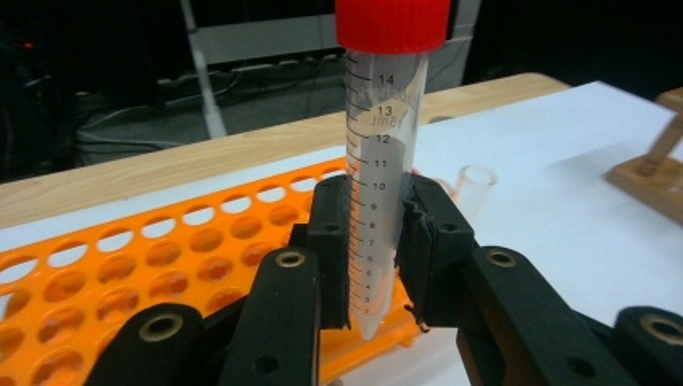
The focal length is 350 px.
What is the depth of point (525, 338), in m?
0.04
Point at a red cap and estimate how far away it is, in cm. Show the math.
Position in the image: (382, 26)
Endpoints: (337, 27), (447, 27)
Span in pixels = 447 - 337 = 110 px
True span ≈ 1.8 cm
Depth = focal length * true span / span in pixels = 350 * 1.8 / 110 = 5.7 cm
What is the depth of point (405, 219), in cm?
8.4
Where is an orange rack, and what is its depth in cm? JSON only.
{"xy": [179, 253], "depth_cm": 18.7}
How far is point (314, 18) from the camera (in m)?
1.60
